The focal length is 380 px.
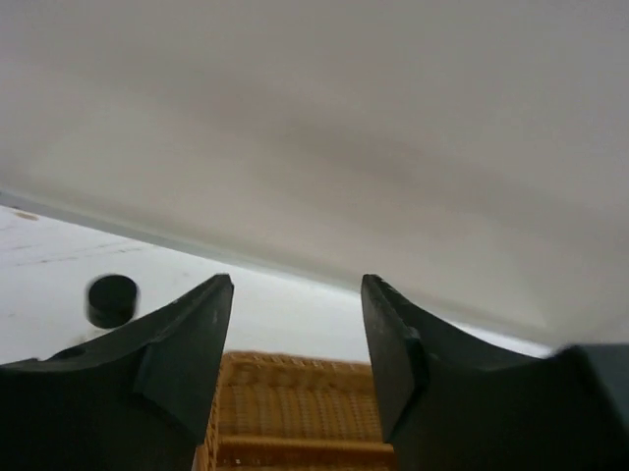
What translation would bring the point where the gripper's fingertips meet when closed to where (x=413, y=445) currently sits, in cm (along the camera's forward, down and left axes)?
(-6.8, 2.8, -2.8)

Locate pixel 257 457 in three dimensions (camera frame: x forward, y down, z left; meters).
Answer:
(0.410, 0.234, 0.053)

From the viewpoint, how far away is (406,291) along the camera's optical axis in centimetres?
74.0

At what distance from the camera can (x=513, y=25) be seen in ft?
1.401

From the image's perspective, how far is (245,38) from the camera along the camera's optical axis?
0.444 metres

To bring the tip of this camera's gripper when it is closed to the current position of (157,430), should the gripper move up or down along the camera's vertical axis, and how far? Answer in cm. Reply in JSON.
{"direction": "down", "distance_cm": 2.2}

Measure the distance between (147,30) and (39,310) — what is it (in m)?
0.363

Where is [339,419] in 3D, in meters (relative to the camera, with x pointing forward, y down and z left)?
(0.500, 0.234, -0.042)

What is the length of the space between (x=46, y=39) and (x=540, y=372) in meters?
0.584

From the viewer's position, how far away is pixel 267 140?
0.531 meters

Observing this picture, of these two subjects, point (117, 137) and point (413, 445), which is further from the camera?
point (117, 137)

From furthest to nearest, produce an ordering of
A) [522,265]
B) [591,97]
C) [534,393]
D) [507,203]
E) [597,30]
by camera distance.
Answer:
[522,265], [507,203], [591,97], [597,30], [534,393]

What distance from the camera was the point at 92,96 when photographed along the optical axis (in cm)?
49.3

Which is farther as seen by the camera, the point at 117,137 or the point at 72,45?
the point at 117,137

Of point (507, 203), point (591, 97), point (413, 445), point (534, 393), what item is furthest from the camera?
point (507, 203)

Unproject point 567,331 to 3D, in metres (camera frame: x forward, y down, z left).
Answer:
(0.816, 0.195, -0.561)

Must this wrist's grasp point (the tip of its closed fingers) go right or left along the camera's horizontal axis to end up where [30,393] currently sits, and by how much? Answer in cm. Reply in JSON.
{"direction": "left", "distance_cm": 2.9}

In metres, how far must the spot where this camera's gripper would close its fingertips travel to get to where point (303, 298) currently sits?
0.503

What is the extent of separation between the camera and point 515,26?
16.84 inches

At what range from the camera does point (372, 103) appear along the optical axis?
1.617 feet

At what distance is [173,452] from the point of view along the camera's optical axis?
8.7 cm

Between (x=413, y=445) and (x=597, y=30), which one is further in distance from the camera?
(x=597, y=30)

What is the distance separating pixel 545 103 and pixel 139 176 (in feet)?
1.876

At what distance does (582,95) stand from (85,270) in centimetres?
69.9

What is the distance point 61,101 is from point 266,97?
27.2 centimetres

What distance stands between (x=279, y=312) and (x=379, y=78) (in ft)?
1.201

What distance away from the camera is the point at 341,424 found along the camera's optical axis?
49.5 cm
